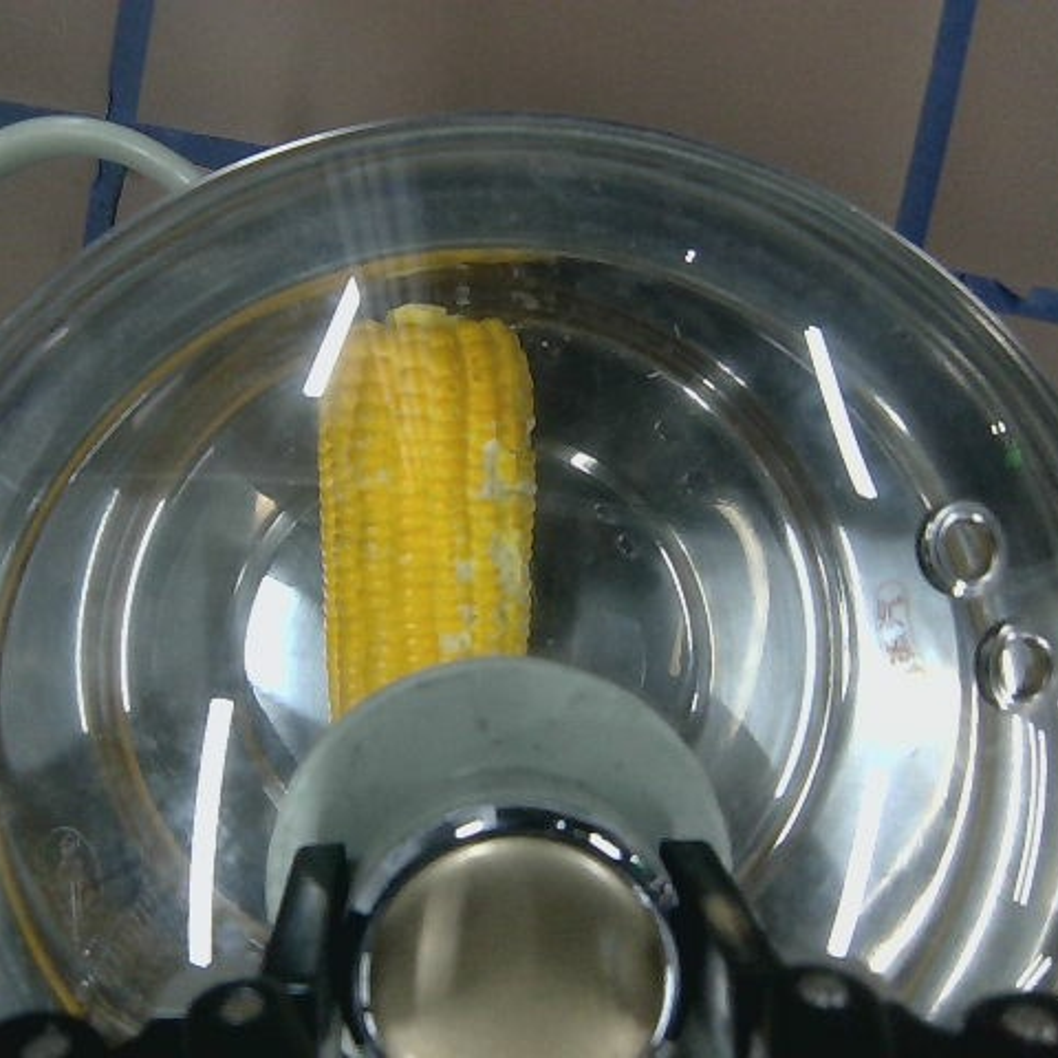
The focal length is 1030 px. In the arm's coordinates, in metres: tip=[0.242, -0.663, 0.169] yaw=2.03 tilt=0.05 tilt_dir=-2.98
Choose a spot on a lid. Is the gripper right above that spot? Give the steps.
Lid: pixel (770, 527)
Spot straight below the gripper: (500, 898)
Gap right in the picture ≈ 0.077 m
Gap up in the picture ≈ 0.050 m
Picture right, in the arm's axes = (cos(yaw), sin(yaw)) = (cos(2.03), sin(2.03)) = (-0.443, 0.896)
Picture up, in the arm's axes = (-sin(yaw), cos(yaw)) = (-0.896, -0.443)
Move = gap right × picture right + gap up × picture up = 0.077 × (-0.443, 0.896) + 0.050 × (-0.896, -0.443) = (-0.079, 0.047) m
Goal = tip + move = (0.242, -0.663) + (-0.079, 0.047) = (0.163, -0.616) m
Length of the move = √((-0.079)² + 0.047²) = 0.092 m
Lined up (within 0.02 m)? 0.092 ≥ 0.02, so no
